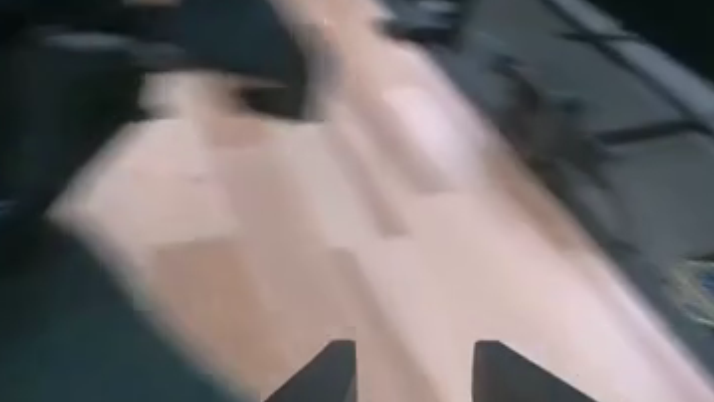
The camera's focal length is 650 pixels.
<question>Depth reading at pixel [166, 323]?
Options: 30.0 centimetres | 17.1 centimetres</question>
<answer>30.0 centimetres</answer>
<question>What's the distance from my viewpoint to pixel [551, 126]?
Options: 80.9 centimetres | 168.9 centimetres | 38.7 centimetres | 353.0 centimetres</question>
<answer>38.7 centimetres</answer>
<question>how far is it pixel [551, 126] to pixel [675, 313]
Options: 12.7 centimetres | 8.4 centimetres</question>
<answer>12.7 centimetres</answer>
